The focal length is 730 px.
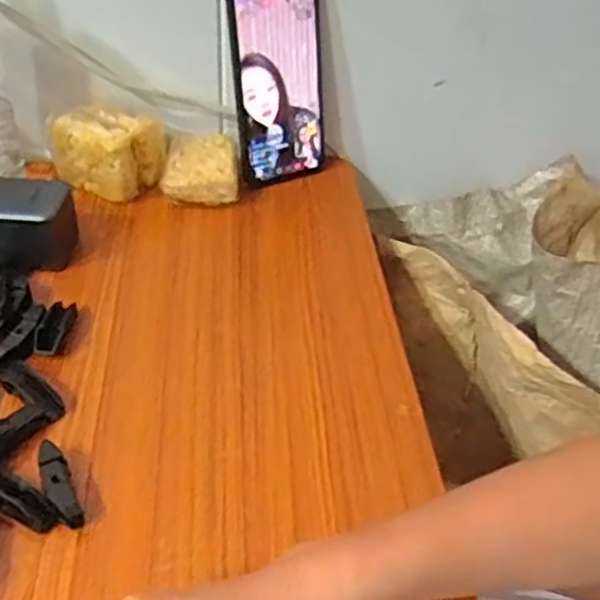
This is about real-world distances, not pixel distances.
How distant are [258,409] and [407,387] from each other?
0.308 ft

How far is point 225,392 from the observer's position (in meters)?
0.448

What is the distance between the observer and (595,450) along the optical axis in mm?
355

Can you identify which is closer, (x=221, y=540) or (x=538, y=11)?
(x=221, y=540)

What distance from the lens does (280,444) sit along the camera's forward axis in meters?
0.418

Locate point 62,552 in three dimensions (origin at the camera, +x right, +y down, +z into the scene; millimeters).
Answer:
(-120, 127, 359)

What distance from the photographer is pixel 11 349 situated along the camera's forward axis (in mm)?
448

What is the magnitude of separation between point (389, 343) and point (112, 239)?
241 millimetres

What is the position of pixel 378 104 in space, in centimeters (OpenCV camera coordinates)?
(7.4, -18.6, 70.1)

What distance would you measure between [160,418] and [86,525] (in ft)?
0.259

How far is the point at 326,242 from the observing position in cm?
58.8

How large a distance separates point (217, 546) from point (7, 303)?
22.8 centimetres

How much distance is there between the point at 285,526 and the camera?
37.7 cm

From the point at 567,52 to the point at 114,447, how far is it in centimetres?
45.0

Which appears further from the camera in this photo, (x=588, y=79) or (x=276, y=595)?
(x=588, y=79)

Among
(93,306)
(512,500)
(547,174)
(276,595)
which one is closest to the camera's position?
(276,595)

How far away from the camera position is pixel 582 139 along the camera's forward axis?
0.707 metres

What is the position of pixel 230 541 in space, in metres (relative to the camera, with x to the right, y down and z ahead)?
(-0.035, 0.123, 0.370)

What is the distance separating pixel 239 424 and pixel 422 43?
36.6 centimetres

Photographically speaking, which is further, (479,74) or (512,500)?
(479,74)

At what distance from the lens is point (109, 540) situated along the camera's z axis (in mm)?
365

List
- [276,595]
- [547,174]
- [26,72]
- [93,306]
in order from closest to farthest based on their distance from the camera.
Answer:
[276,595] → [93,306] → [26,72] → [547,174]

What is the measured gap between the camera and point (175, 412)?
0.434 metres
